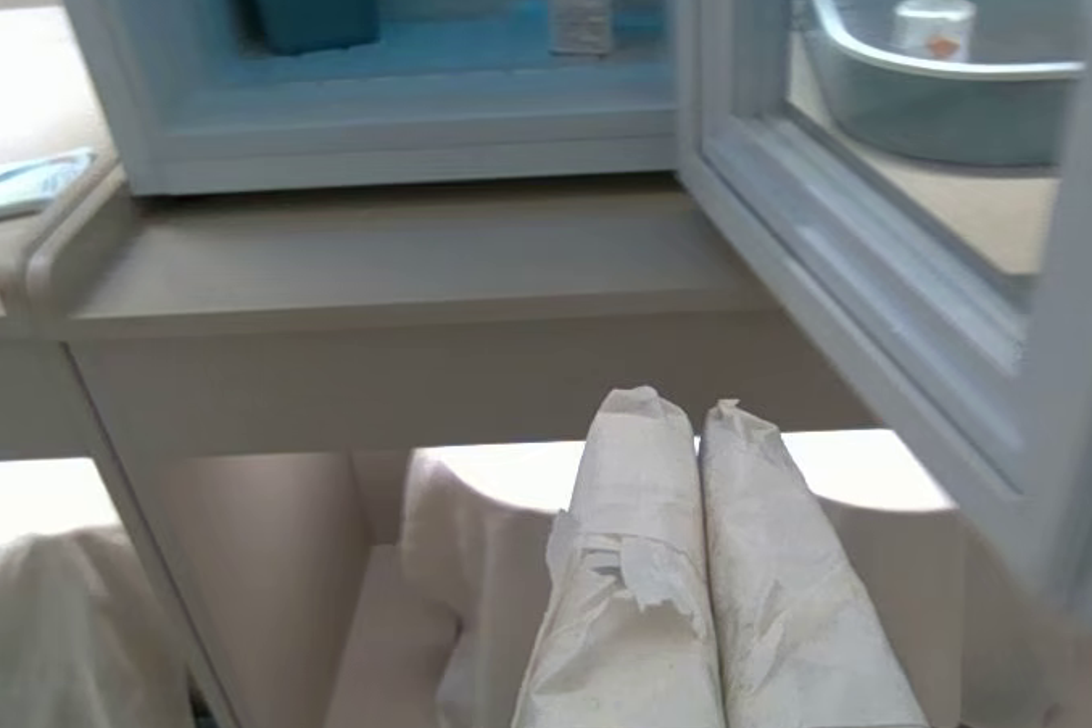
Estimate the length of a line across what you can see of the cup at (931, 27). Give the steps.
Real span ≈ 4.8 cm
Opposite edges: (894, 25), (973, 31)
Apparent span = √((973 - 894)² + (31 - 25)²) = 79 px
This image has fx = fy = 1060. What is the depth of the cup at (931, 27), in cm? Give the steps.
Depth = focal length × real span / apparent span = 1060 × 4.8 / 79 = 64.4 cm
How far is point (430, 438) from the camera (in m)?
0.622
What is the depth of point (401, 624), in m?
1.045
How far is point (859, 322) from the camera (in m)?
0.419
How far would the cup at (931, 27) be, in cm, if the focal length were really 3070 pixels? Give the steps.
Depth = focal length × real span / apparent span = 3070 × 4.8 / 79 = 186.5 cm
